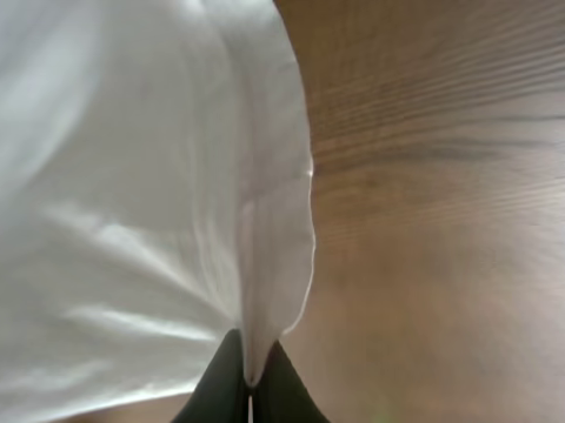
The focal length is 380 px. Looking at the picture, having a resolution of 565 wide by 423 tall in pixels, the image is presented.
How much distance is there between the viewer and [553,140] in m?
0.156

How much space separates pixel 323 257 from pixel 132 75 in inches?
5.36

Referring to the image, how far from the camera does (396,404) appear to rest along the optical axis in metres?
0.282

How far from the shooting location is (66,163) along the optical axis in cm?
21.0

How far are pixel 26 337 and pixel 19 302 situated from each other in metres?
0.028

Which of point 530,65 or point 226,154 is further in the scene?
point 226,154

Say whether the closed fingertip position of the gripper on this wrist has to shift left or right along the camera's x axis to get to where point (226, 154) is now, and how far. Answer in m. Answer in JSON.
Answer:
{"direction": "left", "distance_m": 0.020}

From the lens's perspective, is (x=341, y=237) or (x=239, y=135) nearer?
(x=239, y=135)

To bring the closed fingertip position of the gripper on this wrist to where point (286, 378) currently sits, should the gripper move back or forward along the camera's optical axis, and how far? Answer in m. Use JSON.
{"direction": "back", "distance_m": 0.027}

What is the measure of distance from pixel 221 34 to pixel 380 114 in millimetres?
74

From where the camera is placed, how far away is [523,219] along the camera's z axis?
17.8 cm

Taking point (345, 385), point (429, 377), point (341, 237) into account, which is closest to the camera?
point (341, 237)

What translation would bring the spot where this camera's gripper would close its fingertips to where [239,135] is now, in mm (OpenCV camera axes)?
(-13, -71, 89)

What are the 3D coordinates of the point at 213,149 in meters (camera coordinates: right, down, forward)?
(-0.035, -0.031, 0.189)

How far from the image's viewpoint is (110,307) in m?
0.239

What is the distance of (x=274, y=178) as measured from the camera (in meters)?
0.192

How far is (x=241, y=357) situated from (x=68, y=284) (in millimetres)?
210

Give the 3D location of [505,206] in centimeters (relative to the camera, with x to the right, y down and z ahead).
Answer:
(9.7, -0.2, 17.6)

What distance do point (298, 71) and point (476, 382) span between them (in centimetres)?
21.9

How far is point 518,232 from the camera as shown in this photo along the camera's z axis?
181 millimetres

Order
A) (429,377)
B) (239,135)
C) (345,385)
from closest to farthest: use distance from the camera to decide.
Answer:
(239,135)
(429,377)
(345,385)

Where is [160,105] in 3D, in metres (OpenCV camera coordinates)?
(-0.060, -0.052, 0.181)

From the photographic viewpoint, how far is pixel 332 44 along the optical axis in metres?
0.152

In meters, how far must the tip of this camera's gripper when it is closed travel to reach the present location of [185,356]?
0.172

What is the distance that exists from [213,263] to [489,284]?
146 millimetres

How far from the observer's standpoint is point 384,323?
23.6cm

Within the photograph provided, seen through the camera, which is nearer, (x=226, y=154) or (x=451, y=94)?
(x=451, y=94)
